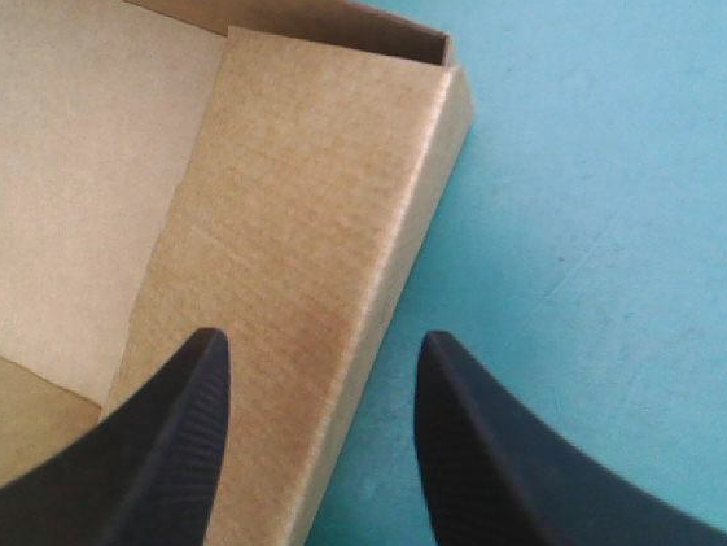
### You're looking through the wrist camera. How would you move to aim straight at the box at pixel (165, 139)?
6.9 cm left, then 0.0 cm up

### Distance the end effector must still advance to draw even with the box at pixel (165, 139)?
17.5 cm

